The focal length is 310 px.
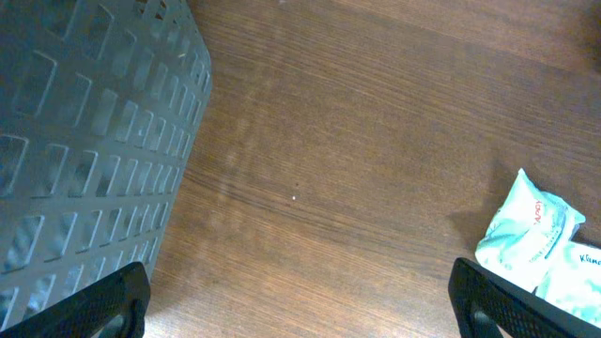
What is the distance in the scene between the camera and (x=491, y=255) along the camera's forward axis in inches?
12.09

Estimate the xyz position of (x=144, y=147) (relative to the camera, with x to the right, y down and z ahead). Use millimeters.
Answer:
(-127, -18, 244)

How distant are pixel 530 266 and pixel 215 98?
1.266 ft

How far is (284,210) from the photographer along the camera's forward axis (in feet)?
1.159

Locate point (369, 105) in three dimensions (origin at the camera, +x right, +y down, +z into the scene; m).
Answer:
(0.079, -0.076, 0.361)

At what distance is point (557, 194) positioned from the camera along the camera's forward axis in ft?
1.109

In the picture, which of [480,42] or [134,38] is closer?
[134,38]

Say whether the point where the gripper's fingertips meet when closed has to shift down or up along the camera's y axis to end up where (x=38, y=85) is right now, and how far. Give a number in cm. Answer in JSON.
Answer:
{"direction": "up", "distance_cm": 7.0}

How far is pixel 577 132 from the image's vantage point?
34.4 cm

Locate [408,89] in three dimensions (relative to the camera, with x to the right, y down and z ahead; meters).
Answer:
(0.125, -0.095, 0.360)

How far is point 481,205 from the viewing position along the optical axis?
342 millimetres

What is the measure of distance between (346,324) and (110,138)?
294 mm

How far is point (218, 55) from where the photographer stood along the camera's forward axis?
37.8cm

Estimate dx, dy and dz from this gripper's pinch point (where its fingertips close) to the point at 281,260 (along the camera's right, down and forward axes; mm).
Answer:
(-23, 70, 252)

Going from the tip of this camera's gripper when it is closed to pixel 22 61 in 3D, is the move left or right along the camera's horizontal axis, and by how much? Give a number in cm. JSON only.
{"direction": "left", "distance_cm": 11.1}

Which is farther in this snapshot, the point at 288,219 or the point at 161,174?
the point at 288,219

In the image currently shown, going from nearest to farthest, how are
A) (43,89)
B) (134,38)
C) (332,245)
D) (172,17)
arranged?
(43,89), (134,38), (172,17), (332,245)

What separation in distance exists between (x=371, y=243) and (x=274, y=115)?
0.186 m

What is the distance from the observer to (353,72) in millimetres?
366

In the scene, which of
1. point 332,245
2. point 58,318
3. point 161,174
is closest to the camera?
point 58,318

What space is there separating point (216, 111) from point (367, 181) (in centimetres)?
19.9

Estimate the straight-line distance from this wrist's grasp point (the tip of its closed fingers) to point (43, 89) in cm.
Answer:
13.9

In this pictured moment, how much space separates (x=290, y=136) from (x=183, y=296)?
0.223 metres

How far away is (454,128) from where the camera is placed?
35.3cm

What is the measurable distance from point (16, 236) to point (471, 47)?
440mm

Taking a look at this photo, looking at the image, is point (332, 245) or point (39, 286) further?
point (332, 245)

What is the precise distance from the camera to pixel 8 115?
0.400 feet
